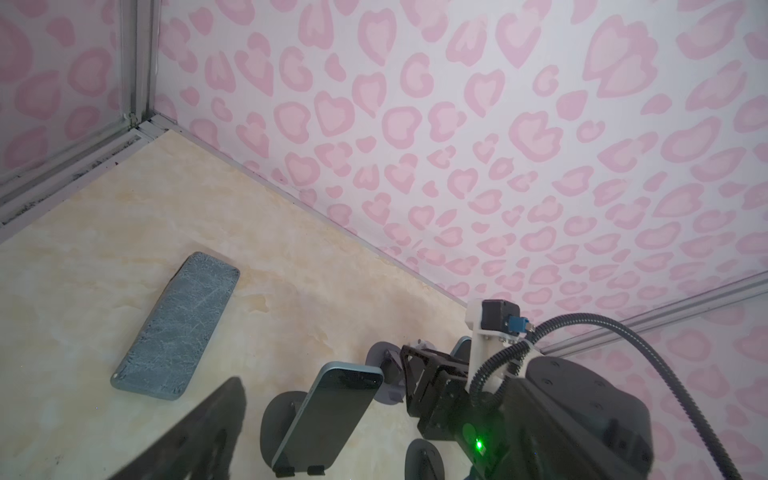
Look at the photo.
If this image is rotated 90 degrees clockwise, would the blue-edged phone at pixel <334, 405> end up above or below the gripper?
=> Above
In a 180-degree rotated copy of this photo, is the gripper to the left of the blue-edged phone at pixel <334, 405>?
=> Yes
